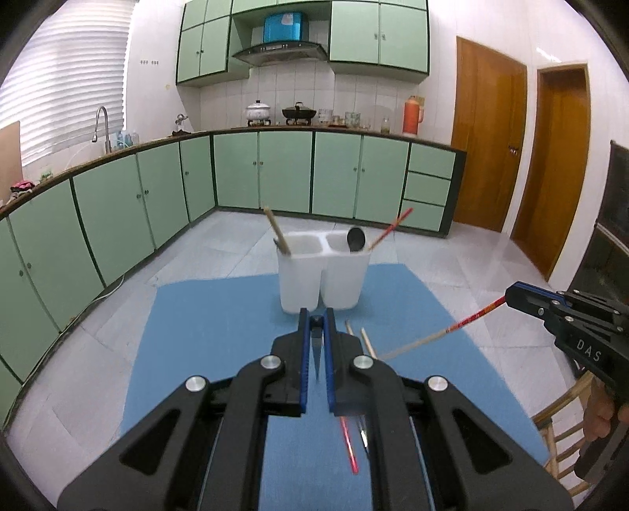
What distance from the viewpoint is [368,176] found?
1754 mm

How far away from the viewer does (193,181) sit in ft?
5.689

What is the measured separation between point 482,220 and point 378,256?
5.258 ft

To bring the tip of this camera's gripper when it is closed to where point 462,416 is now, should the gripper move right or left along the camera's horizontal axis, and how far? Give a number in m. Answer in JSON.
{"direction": "right", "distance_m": 0.041}

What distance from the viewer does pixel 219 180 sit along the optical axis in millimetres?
2030

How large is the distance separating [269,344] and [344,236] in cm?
21.9

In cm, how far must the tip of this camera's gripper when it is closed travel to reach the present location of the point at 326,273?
25.3

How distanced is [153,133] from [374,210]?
6.980 feet

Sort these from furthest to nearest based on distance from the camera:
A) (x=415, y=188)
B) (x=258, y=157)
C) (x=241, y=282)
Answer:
(x=258, y=157) > (x=415, y=188) > (x=241, y=282)

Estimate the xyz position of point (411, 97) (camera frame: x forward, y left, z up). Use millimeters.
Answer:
(1459, -737, 1238)

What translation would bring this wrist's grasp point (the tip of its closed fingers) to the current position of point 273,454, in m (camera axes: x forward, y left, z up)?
(0.075, 0.048, -0.191)

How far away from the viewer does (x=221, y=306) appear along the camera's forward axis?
1.353ft

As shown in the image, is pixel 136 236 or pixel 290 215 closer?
pixel 136 236

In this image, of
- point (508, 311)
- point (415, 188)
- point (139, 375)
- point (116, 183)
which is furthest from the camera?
point (415, 188)

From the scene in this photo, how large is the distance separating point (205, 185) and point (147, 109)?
0.981 m

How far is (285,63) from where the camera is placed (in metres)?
1.804

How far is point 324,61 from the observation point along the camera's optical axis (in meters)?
1.742

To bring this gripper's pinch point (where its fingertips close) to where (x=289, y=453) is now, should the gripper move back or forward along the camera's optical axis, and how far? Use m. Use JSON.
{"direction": "forward", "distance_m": 0.078}

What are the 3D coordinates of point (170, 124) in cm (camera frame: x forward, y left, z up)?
(180.0, 144.6, 131.8)

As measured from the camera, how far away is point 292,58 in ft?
5.526

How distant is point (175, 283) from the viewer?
18.02 inches

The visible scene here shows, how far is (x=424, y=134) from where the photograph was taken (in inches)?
75.95

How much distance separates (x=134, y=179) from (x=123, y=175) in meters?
0.096

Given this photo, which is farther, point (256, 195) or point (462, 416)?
point (256, 195)

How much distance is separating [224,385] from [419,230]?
2.048 meters

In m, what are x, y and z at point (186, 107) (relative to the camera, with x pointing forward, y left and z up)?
(1.935, 1.389, 1.608)

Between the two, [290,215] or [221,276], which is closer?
[221,276]
